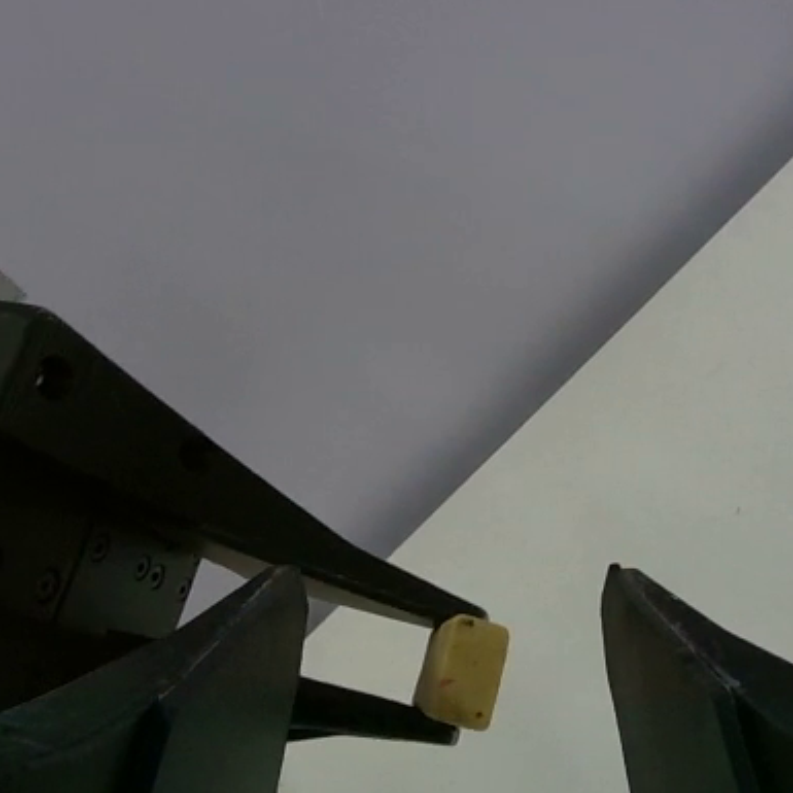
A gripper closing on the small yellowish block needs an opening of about 1.7 cm.
